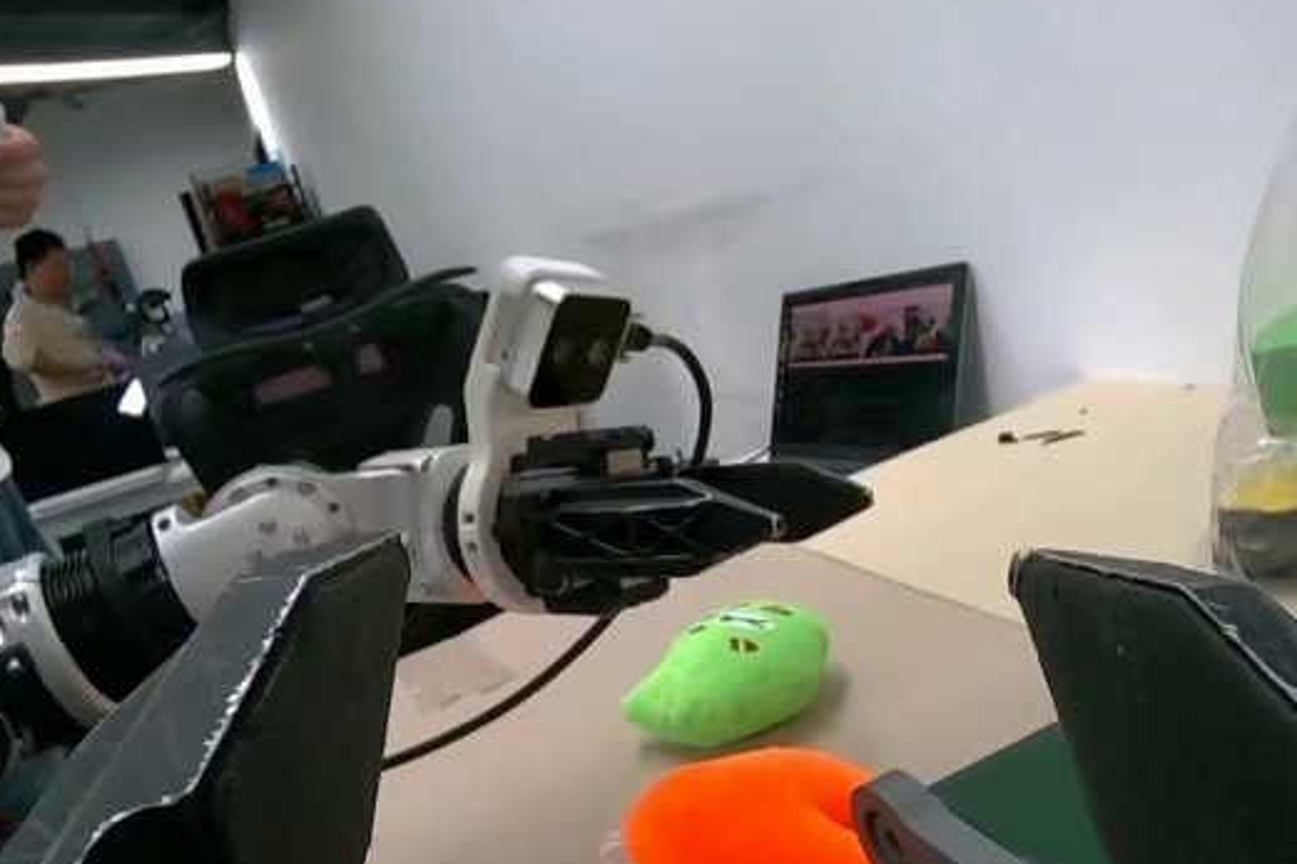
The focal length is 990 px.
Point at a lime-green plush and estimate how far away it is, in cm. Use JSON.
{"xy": [733, 668], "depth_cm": 46.6}
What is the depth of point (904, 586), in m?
0.60
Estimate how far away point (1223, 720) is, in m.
0.07
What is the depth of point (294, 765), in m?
0.07
